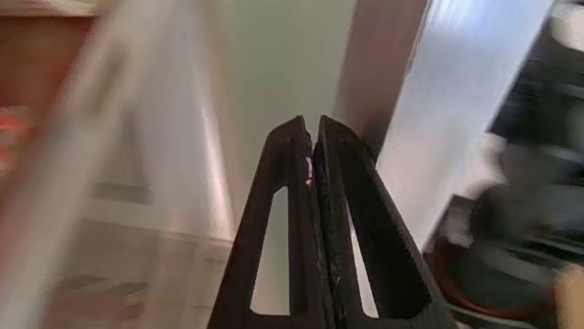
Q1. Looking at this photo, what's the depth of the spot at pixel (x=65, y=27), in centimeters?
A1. 52 centimeters

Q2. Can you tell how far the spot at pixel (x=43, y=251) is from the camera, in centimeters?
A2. 43 centimeters

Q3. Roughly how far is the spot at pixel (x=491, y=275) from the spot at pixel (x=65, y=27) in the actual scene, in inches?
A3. 17 inches

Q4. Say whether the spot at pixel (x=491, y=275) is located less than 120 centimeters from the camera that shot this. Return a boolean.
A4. True

